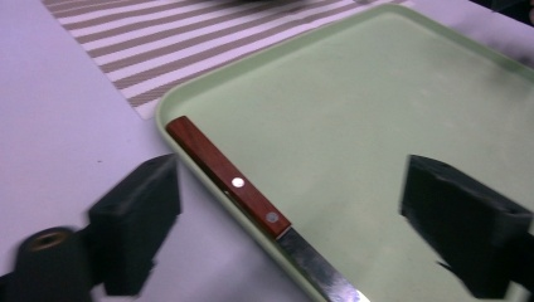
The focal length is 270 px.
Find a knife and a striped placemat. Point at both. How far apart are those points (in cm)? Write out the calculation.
Knife: at (318, 271), depth ≈ 13.9 cm
Striped placemat: at (154, 42), depth ≈ 24.5 cm
Gap in the image plane ≈ 20.4 cm
Depth gap = 24.5 - 13.9 = 10.6 cm
Distance = √(gap in the image plane² + depth gap²) = √(20.4² + 10.6²) = 23.0 cm
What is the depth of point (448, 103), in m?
0.26
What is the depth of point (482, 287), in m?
0.06
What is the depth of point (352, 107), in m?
0.23
